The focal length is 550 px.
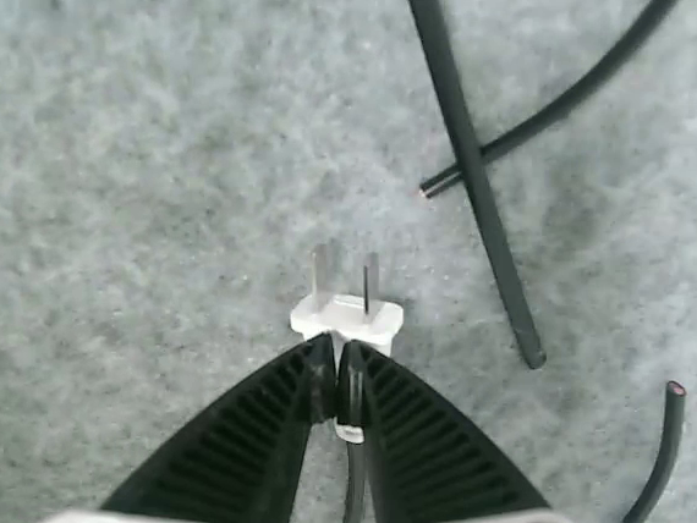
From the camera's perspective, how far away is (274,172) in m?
0.12

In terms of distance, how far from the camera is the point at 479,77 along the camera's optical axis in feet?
0.39

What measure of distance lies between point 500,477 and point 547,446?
0.281 feet

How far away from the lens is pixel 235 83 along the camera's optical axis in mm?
113

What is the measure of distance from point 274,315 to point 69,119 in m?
0.06

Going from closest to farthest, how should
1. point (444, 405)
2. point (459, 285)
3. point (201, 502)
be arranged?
1. point (201, 502)
2. point (444, 405)
3. point (459, 285)

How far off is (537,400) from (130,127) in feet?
0.41

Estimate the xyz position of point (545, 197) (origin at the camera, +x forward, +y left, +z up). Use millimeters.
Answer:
(129, -47, 15)

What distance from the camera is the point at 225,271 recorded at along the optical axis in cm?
13.0

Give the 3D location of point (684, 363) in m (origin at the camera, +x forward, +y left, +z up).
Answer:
(0.154, -0.096, -0.029)

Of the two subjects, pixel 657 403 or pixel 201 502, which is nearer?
pixel 201 502

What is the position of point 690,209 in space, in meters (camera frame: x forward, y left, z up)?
(0.134, -0.085, 0.013)

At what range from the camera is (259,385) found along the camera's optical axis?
0.11 meters

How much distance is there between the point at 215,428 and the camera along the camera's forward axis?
0.10m

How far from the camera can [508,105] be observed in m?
0.12

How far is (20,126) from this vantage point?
4.44 inches

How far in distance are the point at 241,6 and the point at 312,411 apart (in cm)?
8.1

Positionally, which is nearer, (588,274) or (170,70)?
(170,70)

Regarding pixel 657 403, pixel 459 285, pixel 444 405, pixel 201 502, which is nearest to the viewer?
pixel 201 502

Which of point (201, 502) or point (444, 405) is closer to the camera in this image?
point (201, 502)

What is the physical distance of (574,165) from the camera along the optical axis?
0.416 feet

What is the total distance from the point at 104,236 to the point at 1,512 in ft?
0.28

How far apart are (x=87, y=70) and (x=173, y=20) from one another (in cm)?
1.9
